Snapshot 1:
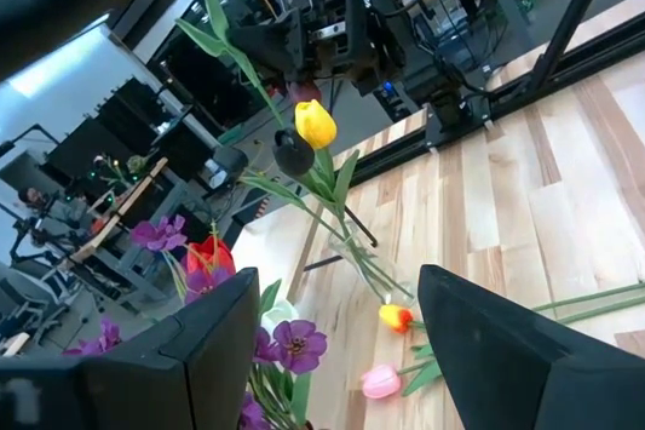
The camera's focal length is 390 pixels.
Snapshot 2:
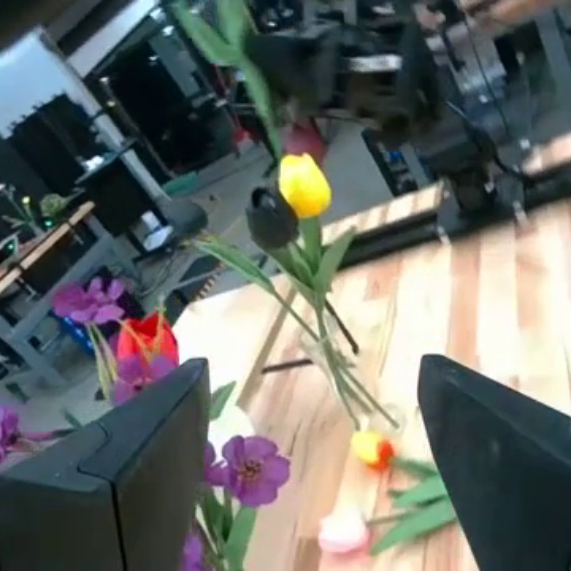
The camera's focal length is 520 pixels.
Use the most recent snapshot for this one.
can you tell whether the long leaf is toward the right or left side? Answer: right
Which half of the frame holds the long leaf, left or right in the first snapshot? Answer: left
